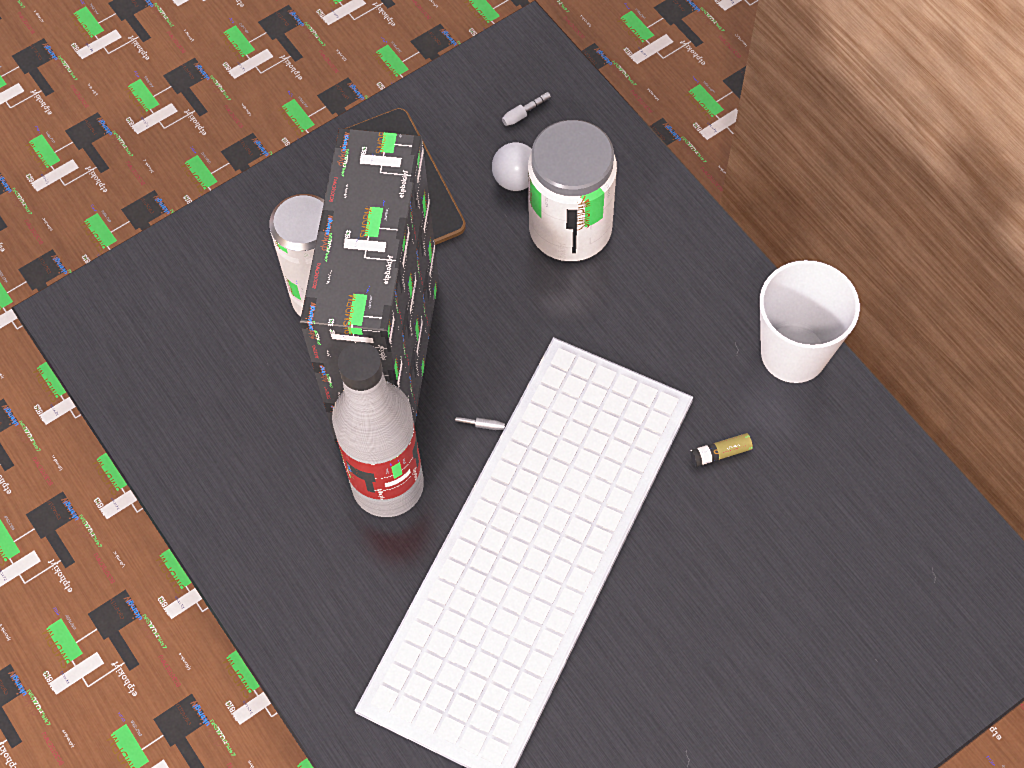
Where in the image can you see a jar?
[571, 190]

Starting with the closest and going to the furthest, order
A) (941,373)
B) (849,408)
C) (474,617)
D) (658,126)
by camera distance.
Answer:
1. (474,617)
2. (849,408)
3. (941,373)
4. (658,126)

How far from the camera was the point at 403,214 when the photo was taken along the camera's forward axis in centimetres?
119.4

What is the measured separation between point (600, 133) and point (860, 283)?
79.1cm

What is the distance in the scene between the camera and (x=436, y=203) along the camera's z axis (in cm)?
144.8

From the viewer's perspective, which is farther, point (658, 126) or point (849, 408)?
point (658, 126)

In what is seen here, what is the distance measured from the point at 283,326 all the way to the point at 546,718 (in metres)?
0.412

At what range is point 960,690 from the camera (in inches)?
49.65

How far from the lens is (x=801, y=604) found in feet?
4.242

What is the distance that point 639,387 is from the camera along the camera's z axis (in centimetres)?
135.8

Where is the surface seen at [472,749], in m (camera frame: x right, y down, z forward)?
(-0.030, 0.278, 1.231)

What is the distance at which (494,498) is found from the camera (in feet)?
4.323

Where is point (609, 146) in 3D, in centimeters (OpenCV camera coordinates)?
(8.1, -19.6, 133.7)

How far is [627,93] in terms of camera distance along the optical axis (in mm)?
2418

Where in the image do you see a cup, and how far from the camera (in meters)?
[805, 318], 1.383 meters

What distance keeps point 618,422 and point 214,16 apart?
4.601ft

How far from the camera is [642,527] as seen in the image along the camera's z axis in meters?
1.323

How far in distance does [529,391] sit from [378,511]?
6.42 inches

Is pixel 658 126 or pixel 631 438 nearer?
pixel 631 438
